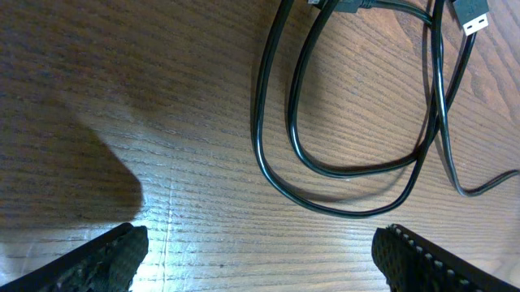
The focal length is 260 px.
Query: How far are the gripper fingertips from the USB plug at pixel (468, 11)? [centimeters]
Result: 18.7 centimeters
